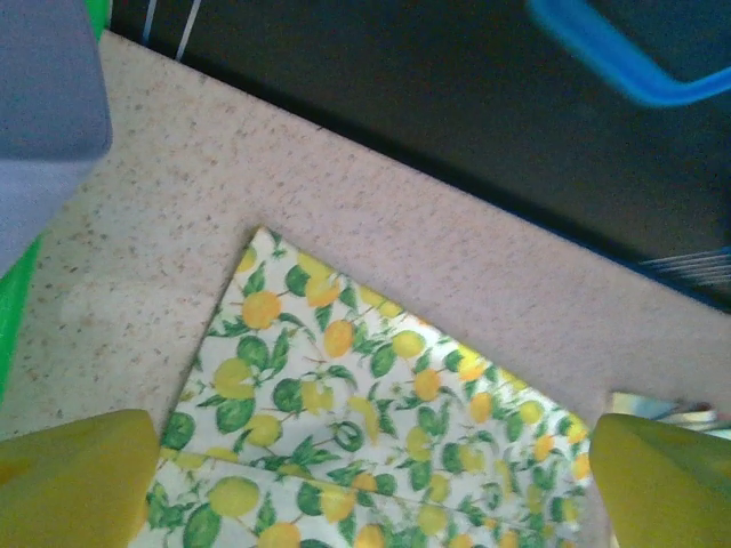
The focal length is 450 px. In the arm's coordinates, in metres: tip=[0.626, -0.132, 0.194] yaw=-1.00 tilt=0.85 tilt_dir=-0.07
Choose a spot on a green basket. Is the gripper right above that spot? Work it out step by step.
Green basket: at (16, 282)
Spot straight below the gripper: (189, 385)
Gap right in the picture ≈ -0.070 m
Gap up in the picture ≈ 0.037 m
Picture right, in the arm's axes = (cos(yaw), sin(yaw)) = (cos(-1.00), sin(-1.00)) = (0.540, -0.841)
Picture up, in the arm's axes = (-sin(yaw), cos(yaw)) = (0.841, 0.540)
Move = gap right * picture right + gap up * picture up = -0.070 * (0.540, -0.841) + 0.037 * (0.841, 0.540) = (-0.007, 0.079) m
New position = tip + move = (0.626, -0.132) + (-0.007, 0.079) = (0.619, -0.053) m
Distance to move = sqrt((-0.007)^2 + 0.079^2) = 0.079 m
Lined up (within 0.02 m)? 0.079 >= 0.02, so no
